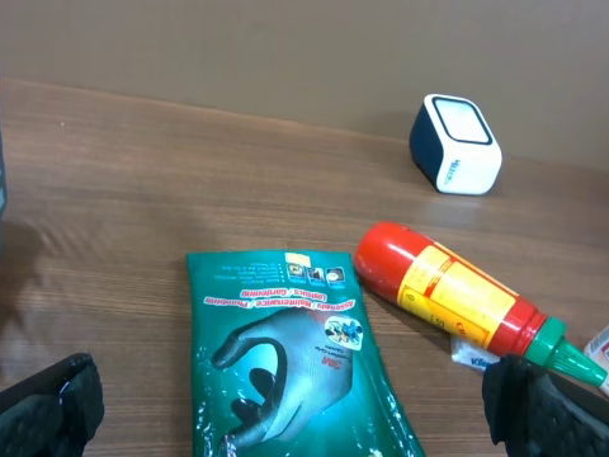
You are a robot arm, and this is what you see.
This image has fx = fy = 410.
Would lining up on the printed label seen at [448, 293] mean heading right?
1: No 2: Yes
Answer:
2
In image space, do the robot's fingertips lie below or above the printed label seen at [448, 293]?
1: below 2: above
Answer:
1
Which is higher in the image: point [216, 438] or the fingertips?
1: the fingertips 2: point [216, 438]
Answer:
1
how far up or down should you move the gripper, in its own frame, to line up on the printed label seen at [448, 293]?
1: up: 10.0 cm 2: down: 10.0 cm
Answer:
2
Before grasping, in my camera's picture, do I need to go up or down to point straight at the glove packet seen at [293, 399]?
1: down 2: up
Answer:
1
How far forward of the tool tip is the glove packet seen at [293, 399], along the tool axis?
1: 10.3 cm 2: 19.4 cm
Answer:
1
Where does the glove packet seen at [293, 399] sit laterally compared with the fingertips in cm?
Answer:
Left: 0.4 cm.
